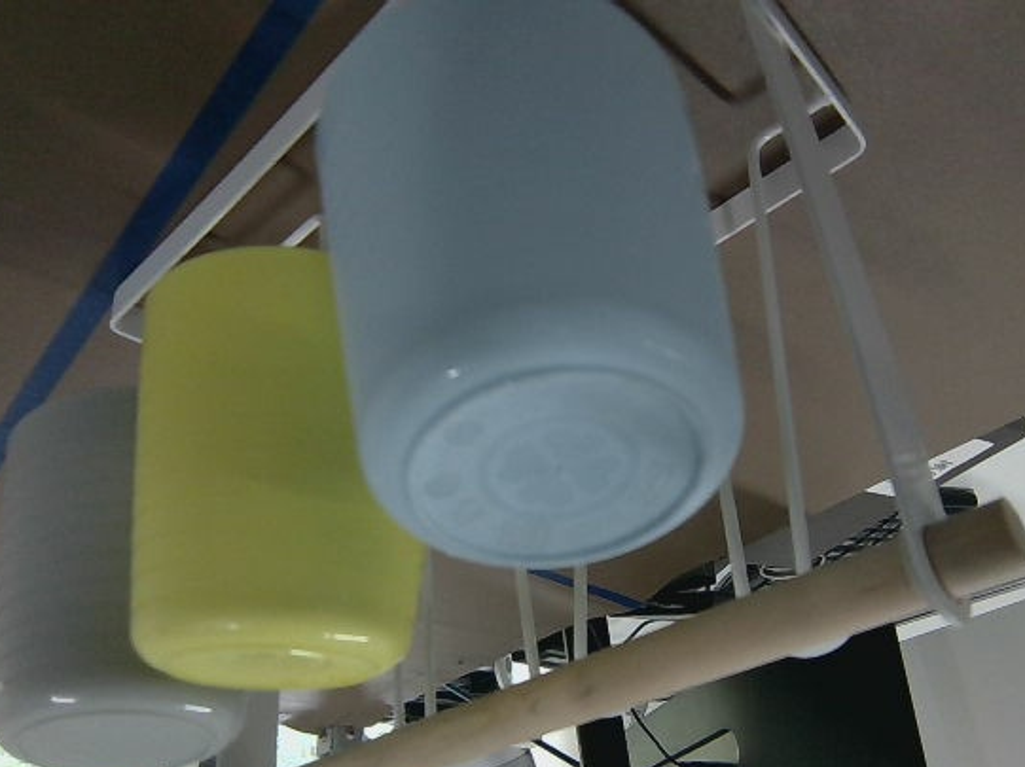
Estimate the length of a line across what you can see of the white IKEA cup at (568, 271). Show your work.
Physical span ≈ 6.1 cm
Edge pixels: (339, 306), (714, 249)
Span in the image = √((714 − 339)² + (306 − 249)²) = 379 px
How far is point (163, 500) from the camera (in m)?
0.177
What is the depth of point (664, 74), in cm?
15.2
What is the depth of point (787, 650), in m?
0.165
